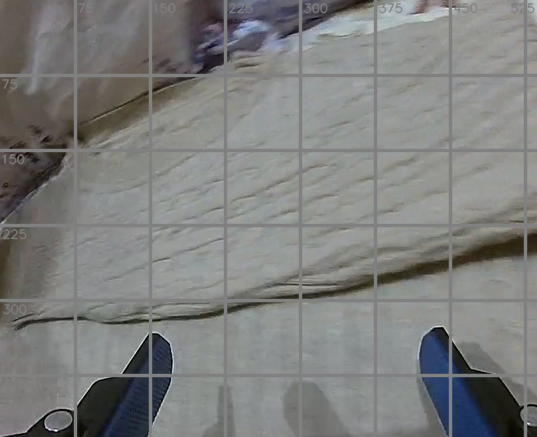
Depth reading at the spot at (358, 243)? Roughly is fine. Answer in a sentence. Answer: The spot at (358, 243) sits about 154mm away.
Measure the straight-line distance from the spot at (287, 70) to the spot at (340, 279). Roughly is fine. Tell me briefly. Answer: Around 165mm.
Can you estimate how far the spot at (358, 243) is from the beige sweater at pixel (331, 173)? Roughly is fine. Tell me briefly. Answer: ~47mm
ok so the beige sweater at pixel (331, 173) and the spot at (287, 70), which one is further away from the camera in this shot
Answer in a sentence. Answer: The spot at (287, 70) is deeper.
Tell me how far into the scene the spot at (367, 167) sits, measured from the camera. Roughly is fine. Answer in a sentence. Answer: I'd estimate 178mm.
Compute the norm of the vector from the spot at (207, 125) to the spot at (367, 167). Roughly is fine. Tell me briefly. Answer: approx 136mm
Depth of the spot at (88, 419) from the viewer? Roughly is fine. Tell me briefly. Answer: Somewhere near 73mm.
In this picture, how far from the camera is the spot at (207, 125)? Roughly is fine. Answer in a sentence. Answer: It's 274mm away.
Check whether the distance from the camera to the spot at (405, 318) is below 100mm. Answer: No
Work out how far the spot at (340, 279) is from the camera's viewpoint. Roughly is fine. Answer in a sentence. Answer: The depth is 151mm.
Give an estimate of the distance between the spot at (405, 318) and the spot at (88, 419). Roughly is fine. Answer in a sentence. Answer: I get 106mm.
